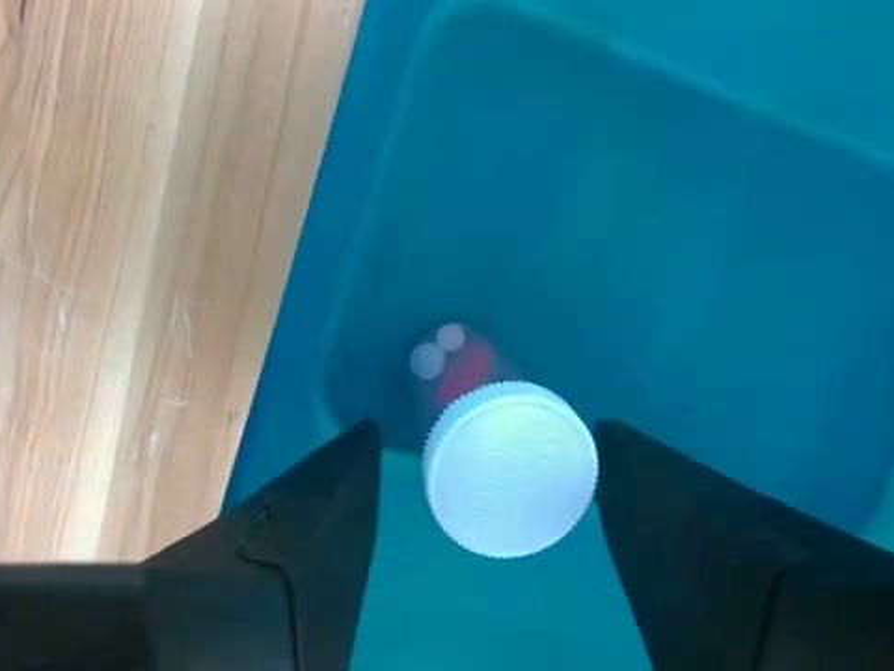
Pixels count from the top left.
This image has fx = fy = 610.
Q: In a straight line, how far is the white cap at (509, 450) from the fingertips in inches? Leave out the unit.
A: 0.9
